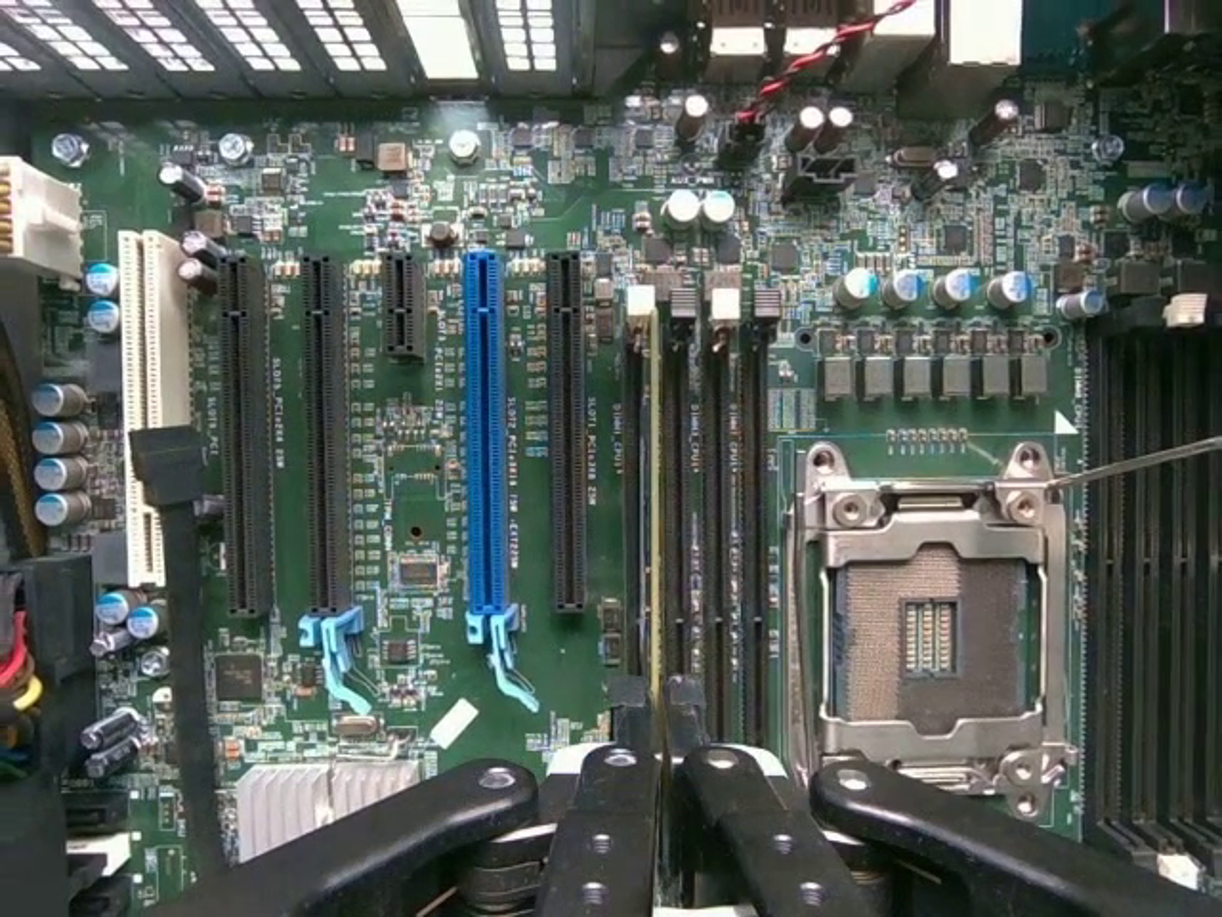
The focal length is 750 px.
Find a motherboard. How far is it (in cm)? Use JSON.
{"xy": [569, 400], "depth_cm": 19.4}
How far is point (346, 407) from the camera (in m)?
0.197
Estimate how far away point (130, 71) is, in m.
0.180
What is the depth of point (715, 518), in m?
0.199
